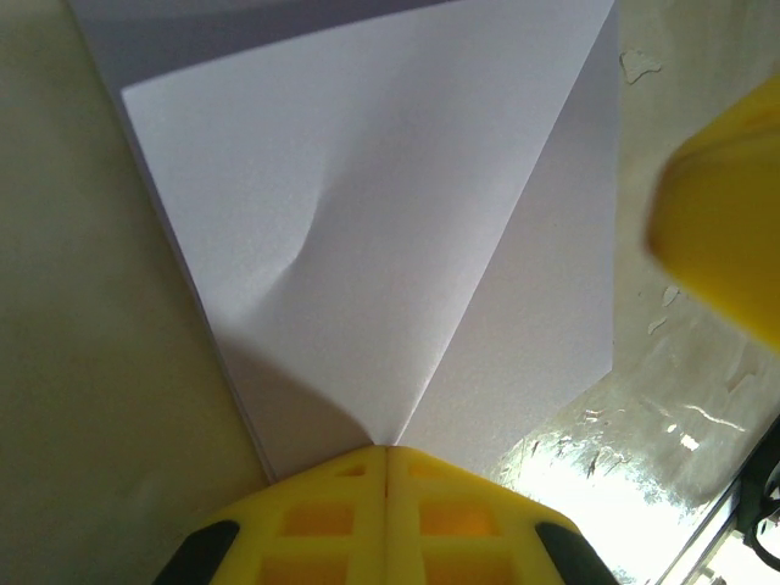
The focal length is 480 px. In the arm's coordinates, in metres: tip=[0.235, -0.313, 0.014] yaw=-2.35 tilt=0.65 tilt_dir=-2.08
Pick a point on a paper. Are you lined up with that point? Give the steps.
Paper: pixel (339, 171)
Spot straight below the gripper: (381, 467)
Offset right in the picture ≈ -0.009 m
Offset up in the picture ≈ 0.057 m
Picture right, in the arm's axes = (cos(yaw), sin(yaw)) = (cos(-2.35), sin(-2.35)) = (-0.703, -0.711)
Picture up, in the arm's axes = (-sin(yaw), cos(yaw)) = (0.711, -0.703)
Move = offset right · picture right + offset up · picture up = -0.009 · (-0.703, -0.711) + 0.057 · (0.711, -0.703) = (0.047, -0.034) m
Target = tip + move = (0.235, -0.313) + (0.047, -0.034) = (0.282, -0.347) m
Length of the move = √(0.047² + (-0.034)²) = 0.058 m
Lined up (within 0.02 m)? 0.058 ≥ 0.02, so no
